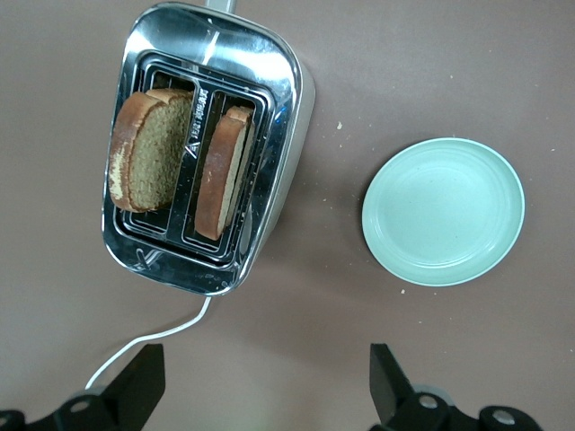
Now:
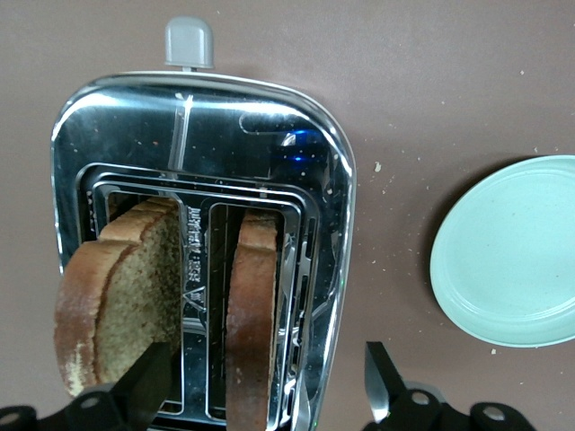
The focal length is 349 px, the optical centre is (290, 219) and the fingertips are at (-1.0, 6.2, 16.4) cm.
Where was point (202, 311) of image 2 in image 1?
[194, 159]
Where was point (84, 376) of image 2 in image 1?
[122, 164]
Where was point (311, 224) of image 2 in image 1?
[269, 115]
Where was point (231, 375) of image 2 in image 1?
[204, 177]
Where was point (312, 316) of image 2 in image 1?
[260, 171]
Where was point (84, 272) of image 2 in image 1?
[136, 104]
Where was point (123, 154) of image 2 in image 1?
[170, 48]
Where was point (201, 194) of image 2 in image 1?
[210, 83]
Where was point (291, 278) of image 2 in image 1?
[252, 149]
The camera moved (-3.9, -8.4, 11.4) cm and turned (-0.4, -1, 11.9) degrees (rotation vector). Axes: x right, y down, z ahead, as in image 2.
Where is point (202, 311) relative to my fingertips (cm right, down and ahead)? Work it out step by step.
Match in image 1: (194, 159)
Lens distortion: small
Corrected for the turn = (194, 159) rotated by (0.4, 1, -11.9) degrees = (190, 177)
Parallax in y = 177 - 311 = -134 px
Pixels from centre = 177 - 219 = -42 px
Depth = (focal length × move down - pixels from centre × move ahead) / parallax = (349 × (-8.4) - (-42) × 11.4) / (-134) = (-2931.6 - (-478.8)) / (-134) = -2452.8 / (-134) = 18.3 cm
Right of the camera = (x - centre x) × depth / focal length = (202 - 290) × 18.3 / 349 = -4.6 cm
Down from the camera = (y - centre y) × depth / focal length = (311 - 219) × 18.3 / 349 = 4.8 cm
Offset = (right, down, depth) - fingertips = (-4.6, 4.8, 18.3) - (-1.0, 6.2, 16.4) = (-3.6, -1.4, 1.9) cm
Would the fingertips close on that exact spot? no
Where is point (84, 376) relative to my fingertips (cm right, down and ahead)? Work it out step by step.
Match in image 1: (122, 164)
Lens distortion: small
Corrected for the turn = (122, 164) rotated by (0.4, 1, -11.9) degrees = (121, 197)
Parallax in y = 197 - 376 = -179 px
Pixels from centre = 197 - 219 = -22 px
Depth = (focal length × move down - pixels from centre × move ahead) / parallax = (349 × (-8.4) - (-22) × 11.4) / (-179) = (-2931.6 - (-250.8)) / (-179) = -2680.8 / (-179) = 15.0 cm
Right of the camera = (x - centre x) × depth / focal length = (84 - 290) × 15.0 / 349 = -8.9 cm
Down from the camera = (y - centre y) × depth / focal length = (376 - 219) × 15.0 / 349 = 6.7 cm
Offset = (right, down, depth) - fingertips = (-8.9, 6.7, 15.0) - (-1.0, 6.2, 16.4) = (-7.9, 0.5, -1.4) cm
Would the fingertips close on that exact spot? no
